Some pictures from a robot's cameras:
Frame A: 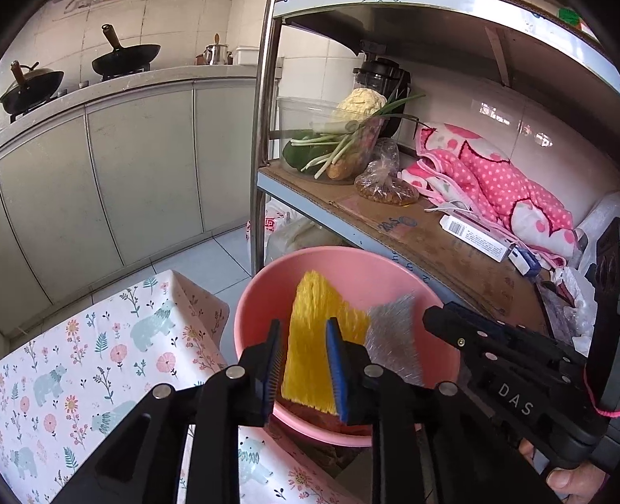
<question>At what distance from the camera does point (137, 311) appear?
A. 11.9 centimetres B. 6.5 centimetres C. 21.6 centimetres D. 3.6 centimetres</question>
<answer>C</answer>
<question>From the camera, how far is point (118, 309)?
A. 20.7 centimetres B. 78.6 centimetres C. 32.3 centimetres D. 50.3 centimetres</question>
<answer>A</answer>
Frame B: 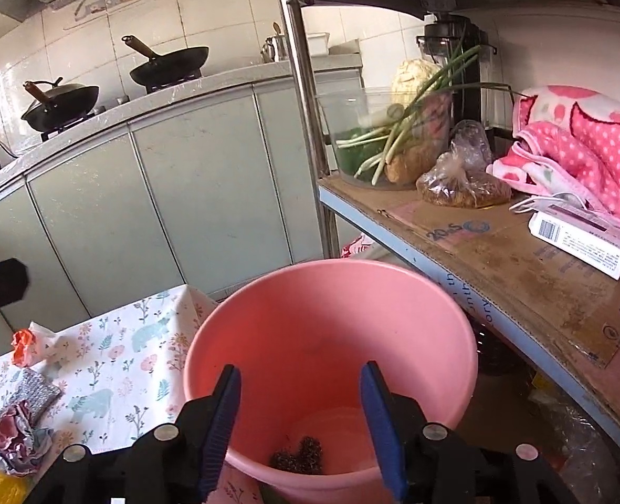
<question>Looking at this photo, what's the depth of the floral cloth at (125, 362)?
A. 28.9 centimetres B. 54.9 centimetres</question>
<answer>A</answer>
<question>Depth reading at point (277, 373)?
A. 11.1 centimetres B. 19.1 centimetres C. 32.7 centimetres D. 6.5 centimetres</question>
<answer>C</answer>
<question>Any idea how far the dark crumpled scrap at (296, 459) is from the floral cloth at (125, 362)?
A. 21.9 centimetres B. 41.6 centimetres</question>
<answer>A</answer>
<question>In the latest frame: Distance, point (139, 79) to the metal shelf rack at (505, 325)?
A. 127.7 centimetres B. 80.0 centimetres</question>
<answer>A</answer>
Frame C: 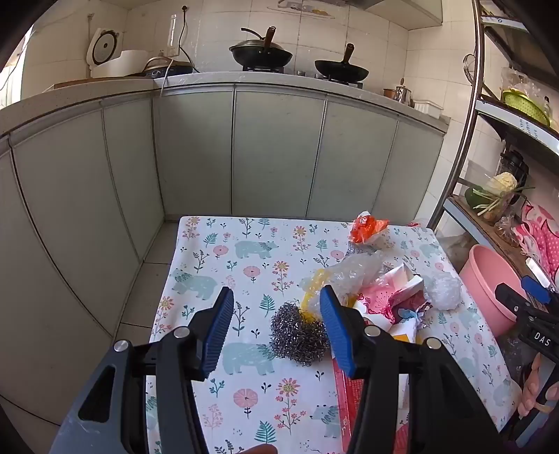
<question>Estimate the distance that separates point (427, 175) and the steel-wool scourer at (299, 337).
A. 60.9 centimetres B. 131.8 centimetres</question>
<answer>B</answer>
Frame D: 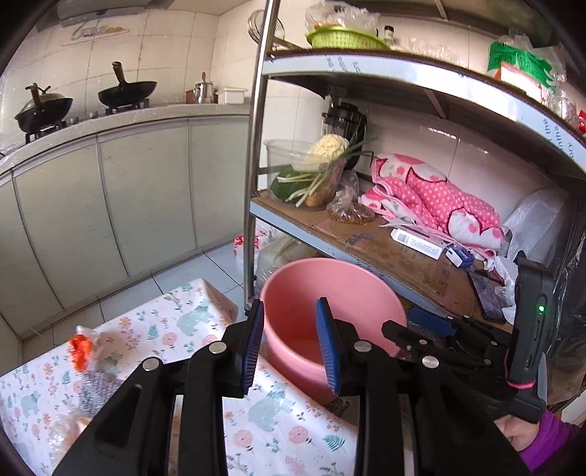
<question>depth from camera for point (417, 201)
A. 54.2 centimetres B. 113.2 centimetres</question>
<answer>A</answer>
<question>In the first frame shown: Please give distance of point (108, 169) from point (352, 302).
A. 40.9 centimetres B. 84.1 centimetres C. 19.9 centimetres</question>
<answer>B</answer>
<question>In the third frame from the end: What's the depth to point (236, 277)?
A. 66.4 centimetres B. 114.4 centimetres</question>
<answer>B</answer>
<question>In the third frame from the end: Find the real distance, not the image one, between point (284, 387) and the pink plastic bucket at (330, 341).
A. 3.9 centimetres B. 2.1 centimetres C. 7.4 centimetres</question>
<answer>C</answer>
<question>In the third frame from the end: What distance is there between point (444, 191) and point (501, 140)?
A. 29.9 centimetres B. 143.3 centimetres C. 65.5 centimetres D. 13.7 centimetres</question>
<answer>A</answer>
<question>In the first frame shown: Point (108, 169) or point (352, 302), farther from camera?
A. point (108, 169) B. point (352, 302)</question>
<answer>A</answer>
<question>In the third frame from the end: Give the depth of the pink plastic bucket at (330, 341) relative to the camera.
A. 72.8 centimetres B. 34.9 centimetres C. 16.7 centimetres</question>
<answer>B</answer>
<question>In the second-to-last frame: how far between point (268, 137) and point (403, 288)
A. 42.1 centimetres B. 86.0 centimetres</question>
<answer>B</answer>
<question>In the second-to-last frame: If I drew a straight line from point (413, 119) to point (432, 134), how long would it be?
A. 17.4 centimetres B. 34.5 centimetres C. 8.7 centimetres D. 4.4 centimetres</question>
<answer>A</answer>
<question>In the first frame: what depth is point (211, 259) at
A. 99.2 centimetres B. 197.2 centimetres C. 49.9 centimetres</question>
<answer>A</answer>
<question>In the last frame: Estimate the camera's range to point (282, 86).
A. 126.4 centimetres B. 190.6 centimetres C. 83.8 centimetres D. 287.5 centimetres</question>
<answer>C</answer>
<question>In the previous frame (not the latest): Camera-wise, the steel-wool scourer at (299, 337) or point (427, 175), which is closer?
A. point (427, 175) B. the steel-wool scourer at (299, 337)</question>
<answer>B</answer>
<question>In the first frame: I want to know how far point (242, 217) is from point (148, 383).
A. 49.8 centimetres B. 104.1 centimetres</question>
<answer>B</answer>
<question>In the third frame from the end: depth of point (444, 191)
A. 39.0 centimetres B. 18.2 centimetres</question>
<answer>A</answer>
